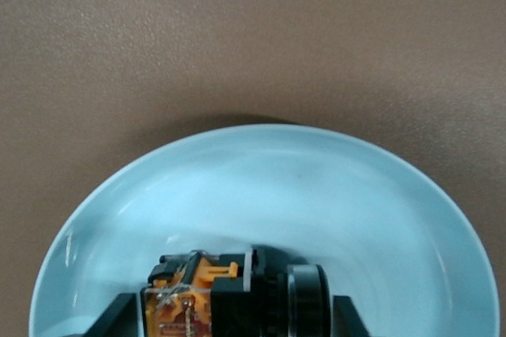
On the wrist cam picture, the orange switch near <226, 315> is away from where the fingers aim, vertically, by 1.8 centimeters up.
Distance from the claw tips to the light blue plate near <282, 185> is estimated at 6.6 centimeters.
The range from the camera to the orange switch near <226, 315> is 13.0 centimeters.
